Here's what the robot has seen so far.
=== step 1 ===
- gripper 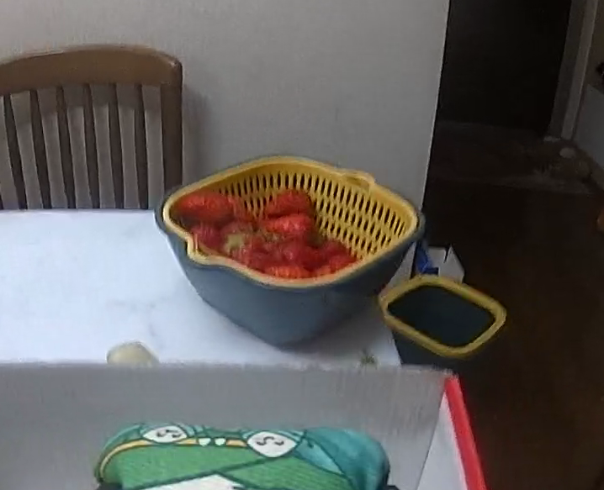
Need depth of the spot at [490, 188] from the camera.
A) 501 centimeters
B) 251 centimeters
B
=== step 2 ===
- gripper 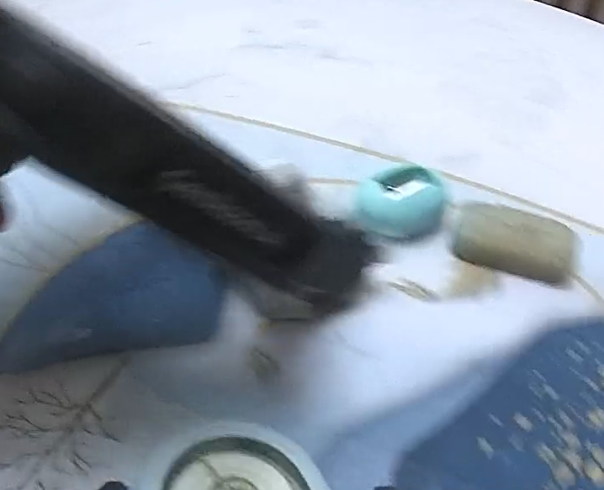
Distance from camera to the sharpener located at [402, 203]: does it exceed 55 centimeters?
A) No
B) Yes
A
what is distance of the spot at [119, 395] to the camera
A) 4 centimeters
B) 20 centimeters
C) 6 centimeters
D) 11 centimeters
B
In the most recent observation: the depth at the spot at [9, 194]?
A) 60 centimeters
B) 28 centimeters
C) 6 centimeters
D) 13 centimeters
B
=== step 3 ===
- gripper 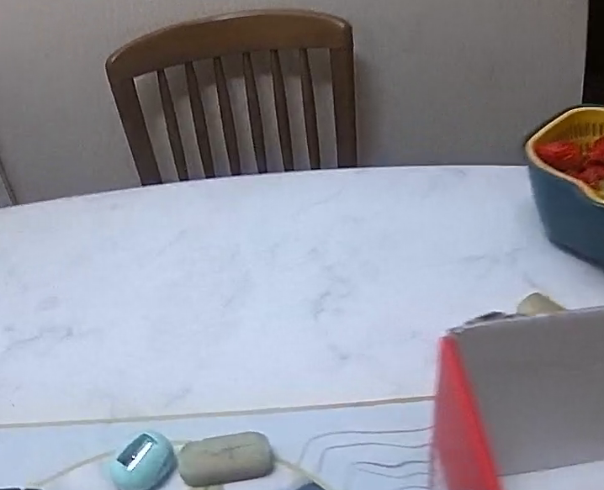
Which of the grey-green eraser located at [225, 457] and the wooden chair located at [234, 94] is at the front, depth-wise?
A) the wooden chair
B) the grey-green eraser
B
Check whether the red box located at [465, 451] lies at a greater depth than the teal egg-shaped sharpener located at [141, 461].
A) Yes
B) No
B
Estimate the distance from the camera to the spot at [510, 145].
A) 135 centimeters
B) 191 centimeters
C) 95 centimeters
A
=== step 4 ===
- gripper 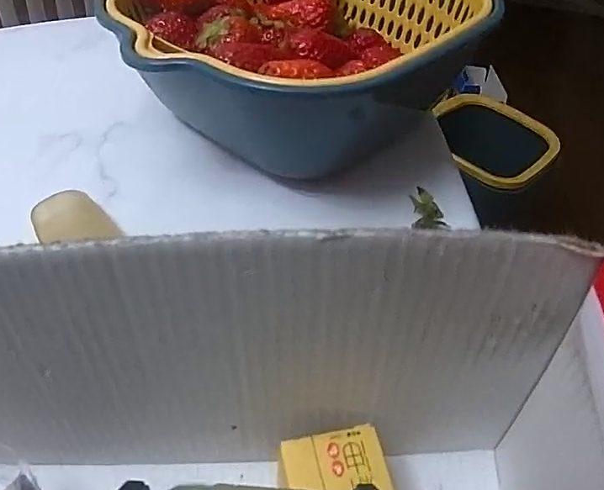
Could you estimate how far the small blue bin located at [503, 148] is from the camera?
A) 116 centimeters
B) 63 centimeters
A
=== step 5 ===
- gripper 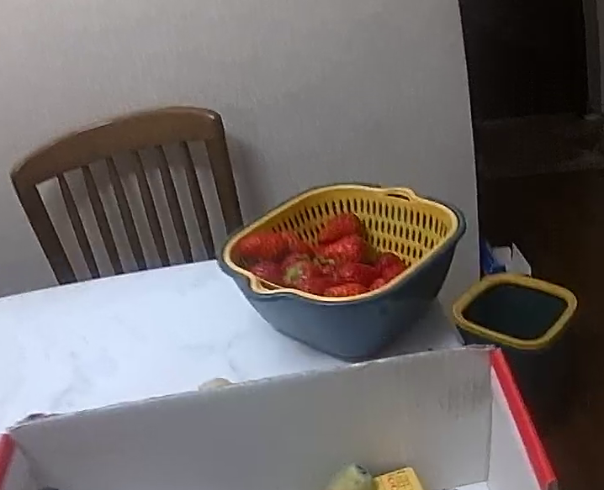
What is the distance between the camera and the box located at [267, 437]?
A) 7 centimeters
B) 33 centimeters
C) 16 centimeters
B
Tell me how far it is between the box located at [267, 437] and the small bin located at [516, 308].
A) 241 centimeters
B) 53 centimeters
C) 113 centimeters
C
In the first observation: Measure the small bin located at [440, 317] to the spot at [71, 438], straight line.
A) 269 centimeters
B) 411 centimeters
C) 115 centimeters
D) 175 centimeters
C
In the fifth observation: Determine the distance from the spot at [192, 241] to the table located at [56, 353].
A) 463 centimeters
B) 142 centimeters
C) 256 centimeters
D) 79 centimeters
D
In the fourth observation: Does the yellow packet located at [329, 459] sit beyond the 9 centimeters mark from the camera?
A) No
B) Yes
B
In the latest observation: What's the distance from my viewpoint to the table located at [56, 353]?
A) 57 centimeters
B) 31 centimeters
A
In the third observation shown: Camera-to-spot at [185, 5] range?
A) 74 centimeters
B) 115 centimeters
B
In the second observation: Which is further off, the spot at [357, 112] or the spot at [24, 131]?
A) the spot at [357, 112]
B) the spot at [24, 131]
A
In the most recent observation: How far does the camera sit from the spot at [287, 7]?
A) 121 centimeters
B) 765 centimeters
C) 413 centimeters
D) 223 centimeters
A
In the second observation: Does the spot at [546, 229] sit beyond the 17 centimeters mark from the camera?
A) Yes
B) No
A
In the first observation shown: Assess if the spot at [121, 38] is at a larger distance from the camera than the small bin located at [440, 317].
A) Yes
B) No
B
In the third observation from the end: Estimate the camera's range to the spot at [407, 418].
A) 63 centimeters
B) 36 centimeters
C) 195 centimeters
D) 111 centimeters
B
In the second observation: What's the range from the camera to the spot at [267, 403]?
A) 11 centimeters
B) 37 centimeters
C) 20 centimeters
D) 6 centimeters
C
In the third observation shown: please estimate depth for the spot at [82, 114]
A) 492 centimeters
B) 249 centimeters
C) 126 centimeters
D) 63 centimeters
C
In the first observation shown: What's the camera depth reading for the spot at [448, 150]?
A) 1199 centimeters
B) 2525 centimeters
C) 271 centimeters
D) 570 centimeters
C
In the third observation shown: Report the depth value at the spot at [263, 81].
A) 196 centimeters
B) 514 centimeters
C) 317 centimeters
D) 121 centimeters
D
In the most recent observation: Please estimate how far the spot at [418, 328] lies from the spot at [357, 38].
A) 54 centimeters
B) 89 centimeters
B
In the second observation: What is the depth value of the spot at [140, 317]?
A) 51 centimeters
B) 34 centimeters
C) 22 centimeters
C
